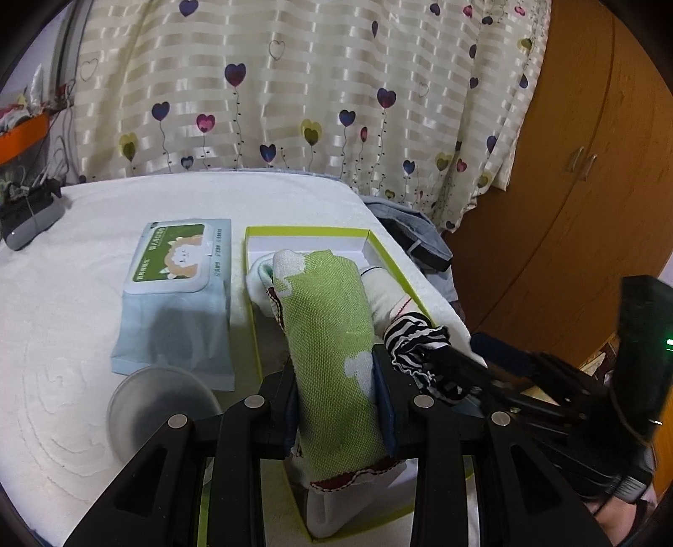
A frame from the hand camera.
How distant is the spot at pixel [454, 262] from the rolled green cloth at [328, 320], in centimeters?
104.7
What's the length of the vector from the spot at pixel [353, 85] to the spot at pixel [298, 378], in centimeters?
68.8
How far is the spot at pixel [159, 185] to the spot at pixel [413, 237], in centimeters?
56.6
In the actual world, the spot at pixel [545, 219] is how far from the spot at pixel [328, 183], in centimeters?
71.4
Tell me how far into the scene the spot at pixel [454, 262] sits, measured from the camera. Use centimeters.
101.3
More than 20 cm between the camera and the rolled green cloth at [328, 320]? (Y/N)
N
